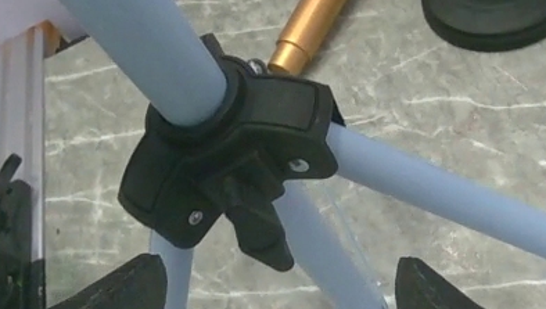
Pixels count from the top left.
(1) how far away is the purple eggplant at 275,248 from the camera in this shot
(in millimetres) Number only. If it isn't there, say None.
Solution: None
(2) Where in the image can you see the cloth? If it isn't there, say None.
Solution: None
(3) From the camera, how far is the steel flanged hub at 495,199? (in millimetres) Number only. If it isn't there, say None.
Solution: None
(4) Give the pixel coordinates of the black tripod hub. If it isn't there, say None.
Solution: 229,148
